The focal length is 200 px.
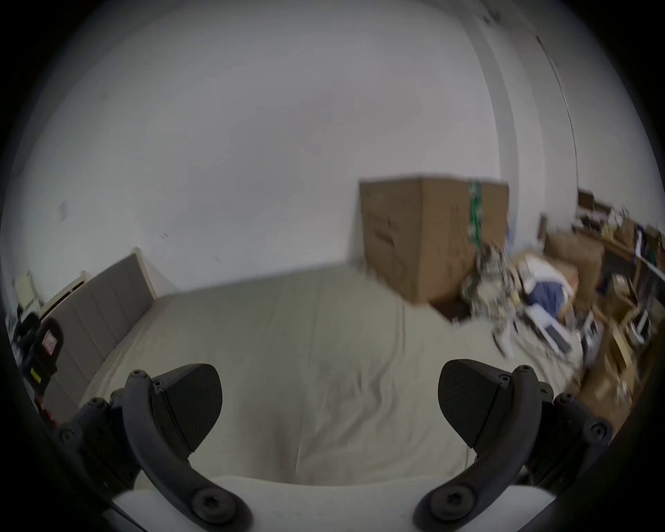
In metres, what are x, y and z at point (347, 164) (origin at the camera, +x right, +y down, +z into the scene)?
(0.083, -0.585, 1.029)

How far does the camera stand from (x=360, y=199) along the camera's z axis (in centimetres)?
112.4

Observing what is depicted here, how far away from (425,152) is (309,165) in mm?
766

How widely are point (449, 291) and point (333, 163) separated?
0.886 m

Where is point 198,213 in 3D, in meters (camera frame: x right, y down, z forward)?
(-0.792, -0.316, 0.965)

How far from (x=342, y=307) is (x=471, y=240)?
1.897ft

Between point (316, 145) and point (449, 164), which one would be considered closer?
point (316, 145)

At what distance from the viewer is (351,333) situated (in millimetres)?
619

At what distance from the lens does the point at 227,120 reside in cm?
80.1

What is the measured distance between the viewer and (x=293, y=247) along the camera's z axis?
3.806 ft

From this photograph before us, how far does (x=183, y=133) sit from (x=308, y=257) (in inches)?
44.32

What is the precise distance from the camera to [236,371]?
1.640ft

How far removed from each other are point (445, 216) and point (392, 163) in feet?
2.187

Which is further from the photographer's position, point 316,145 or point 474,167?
point 474,167

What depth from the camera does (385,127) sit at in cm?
96.9

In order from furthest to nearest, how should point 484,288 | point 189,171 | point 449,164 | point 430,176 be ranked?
1. point 449,164
2. point 189,171
3. point 484,288
4. point 430,176

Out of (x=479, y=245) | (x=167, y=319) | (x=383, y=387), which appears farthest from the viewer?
(x=167, y=319)

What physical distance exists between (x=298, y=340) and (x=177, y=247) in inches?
40.79

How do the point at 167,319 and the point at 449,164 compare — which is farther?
the point at 449,164

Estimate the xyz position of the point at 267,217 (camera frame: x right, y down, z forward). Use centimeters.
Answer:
(-37.4, -28.1, 106.2)

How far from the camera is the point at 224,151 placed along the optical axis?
2.848 ft

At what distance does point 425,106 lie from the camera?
36.60 inches

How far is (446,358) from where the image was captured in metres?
0.452
